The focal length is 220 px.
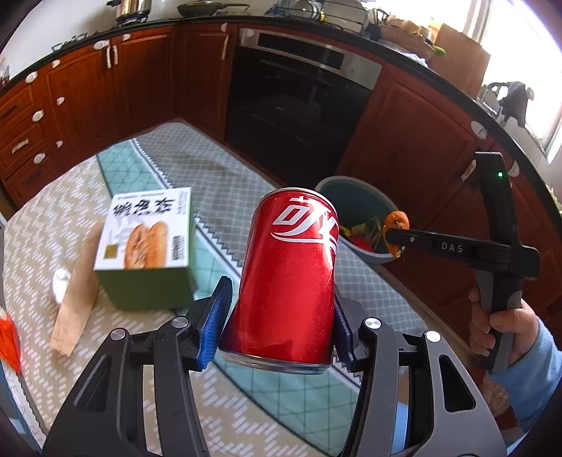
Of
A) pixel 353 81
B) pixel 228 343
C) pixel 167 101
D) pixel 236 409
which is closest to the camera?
pixel 228 343

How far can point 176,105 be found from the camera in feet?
3.653

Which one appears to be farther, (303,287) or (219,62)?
(219,62)

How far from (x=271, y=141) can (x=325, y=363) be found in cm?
87.6

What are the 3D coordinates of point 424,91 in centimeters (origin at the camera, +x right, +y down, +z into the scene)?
(38.3, -34.9, 36.8)

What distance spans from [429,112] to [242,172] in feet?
1.653

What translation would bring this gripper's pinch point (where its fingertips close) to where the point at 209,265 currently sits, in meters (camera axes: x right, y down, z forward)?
(-0.074, 0.007, 0.106)

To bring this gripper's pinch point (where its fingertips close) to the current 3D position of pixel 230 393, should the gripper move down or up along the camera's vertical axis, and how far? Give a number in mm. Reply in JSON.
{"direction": "down", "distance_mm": 121}

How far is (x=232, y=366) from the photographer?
0.572 feet

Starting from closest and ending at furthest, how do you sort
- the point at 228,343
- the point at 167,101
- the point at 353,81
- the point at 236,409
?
the point at 228,343 < the point at 236,409 < the point at 353,81 < the point at 167,101

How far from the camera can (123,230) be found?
17.0 centimetres

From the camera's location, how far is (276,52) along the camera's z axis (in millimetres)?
573

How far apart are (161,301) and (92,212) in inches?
7.58

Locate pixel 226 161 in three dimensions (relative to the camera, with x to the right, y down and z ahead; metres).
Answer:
(-0.081, -0.112, 0.344)

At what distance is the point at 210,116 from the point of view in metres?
1.004

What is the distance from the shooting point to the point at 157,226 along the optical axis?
0.180 metres

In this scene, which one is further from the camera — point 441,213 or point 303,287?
point 441,213

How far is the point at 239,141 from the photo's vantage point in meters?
0.984

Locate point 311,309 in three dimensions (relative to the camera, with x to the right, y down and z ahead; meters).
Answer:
(0.015, 0.033, 0.084)

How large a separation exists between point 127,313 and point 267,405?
0.561 ft

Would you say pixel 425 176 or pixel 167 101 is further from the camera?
pixel 167 101

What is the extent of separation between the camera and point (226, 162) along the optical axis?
0.342 metres

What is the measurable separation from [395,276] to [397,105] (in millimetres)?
637

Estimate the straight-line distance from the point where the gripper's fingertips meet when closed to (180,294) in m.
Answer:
0.105

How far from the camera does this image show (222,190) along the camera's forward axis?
1.007 ft

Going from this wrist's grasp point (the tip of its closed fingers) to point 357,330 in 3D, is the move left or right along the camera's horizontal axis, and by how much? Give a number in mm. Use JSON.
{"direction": "right", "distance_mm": 33}

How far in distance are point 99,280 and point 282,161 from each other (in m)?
0.817
